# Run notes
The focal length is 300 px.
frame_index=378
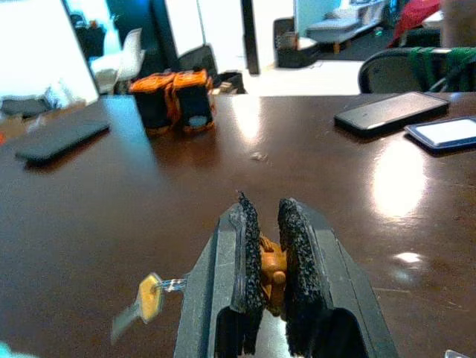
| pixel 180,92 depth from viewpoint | 51.6 cm. |
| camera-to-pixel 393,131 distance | 43.3 cm. |
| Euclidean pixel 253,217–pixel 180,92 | 46.0 cm. |
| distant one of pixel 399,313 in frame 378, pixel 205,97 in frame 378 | Pixel 205,97 in frame 378. |
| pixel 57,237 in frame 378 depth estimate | 33.0 cm. |
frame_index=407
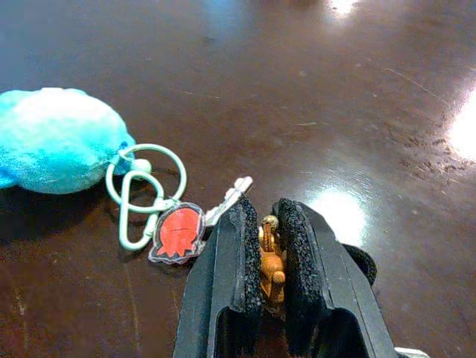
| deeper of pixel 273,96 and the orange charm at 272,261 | Pixel 273,96. |
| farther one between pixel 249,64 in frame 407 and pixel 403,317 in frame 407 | Pixel 249,64 in frame 407. |
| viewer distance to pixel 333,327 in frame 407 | 6.9 cm. |
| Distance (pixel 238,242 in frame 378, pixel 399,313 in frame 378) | 17.7 cm. |
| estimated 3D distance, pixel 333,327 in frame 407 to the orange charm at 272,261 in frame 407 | 2.6 cm. |
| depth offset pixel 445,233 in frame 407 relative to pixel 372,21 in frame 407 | -13.2 cm. |
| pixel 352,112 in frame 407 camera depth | 19.5 cm. |
